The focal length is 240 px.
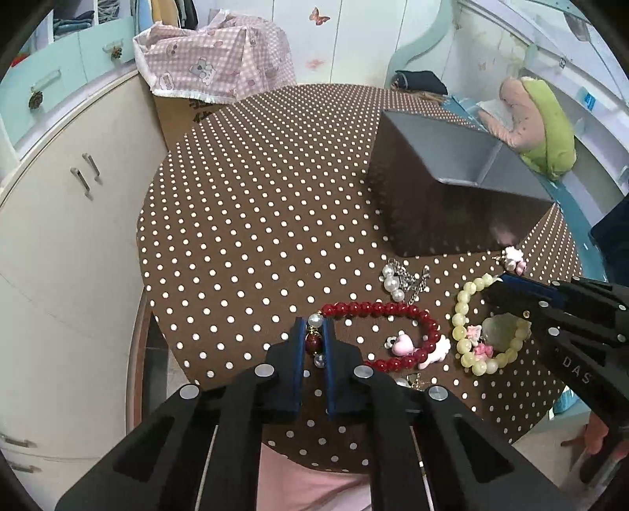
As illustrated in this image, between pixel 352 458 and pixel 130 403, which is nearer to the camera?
pixel 352 458

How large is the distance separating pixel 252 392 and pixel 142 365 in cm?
100.4

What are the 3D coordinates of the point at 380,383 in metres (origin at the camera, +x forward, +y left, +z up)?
(0.071, -0.021, -0.039)

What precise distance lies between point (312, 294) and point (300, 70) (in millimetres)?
1685

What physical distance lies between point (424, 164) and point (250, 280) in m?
0.126

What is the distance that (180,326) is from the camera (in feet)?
0.422

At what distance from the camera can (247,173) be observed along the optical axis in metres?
0.208

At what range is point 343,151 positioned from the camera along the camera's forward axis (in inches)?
9.33

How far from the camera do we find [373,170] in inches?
7.62

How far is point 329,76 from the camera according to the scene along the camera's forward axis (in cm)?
128.5

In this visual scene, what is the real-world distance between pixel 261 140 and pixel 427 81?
1526 millimetres

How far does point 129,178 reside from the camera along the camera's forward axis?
0.666 m

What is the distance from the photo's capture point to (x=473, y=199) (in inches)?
4.79

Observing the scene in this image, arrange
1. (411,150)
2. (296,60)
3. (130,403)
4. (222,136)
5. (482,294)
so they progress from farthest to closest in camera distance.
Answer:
(296,60) > (130,403) > (222,136) > (482,294) > (411,150)

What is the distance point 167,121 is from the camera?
31.05 inches

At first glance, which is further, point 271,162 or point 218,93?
point 218,93

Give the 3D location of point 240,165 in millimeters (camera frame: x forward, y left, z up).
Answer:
(215, 74, 95)
